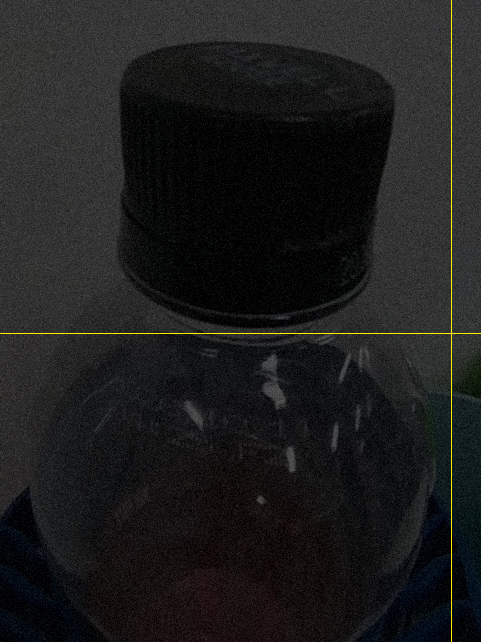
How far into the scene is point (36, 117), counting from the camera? 17.3 cm.
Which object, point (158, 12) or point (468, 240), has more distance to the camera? Point (468, 240).
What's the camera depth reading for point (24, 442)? 23.9 cm.
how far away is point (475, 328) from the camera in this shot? 40.8 cm.
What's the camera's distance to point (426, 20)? 23.7 cm.
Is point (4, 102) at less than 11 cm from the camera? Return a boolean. False
